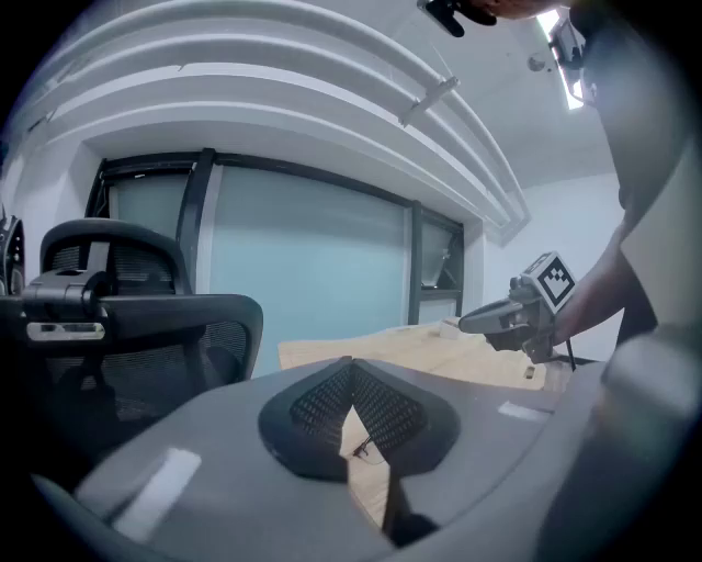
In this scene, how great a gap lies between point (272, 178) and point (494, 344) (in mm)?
1377

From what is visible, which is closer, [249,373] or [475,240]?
[249,373]

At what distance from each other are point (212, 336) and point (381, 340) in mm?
730

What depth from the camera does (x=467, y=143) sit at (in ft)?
3.270

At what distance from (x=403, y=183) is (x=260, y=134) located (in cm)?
113.6

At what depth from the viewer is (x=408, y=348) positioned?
709 millimetres

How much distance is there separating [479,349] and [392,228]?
1245 millimetres

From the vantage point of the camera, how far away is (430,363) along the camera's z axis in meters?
0.553

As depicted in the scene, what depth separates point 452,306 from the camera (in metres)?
2.100

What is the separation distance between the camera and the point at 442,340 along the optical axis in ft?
2.598

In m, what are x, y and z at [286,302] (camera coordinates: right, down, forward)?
(-0.443, 0.162, 1.085)

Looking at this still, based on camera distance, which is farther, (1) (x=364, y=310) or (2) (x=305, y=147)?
(1) (x=364, y=310)

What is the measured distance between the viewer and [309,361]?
21.84 inches

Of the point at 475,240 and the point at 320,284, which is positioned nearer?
the point at 320,284

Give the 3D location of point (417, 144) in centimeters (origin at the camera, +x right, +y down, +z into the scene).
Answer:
(50.4, -103.1, 101.1)

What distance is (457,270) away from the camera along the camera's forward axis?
2.107m

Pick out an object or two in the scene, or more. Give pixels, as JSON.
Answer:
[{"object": "glasses", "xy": [365, 449]}]

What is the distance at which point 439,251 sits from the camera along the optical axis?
6.759 ft
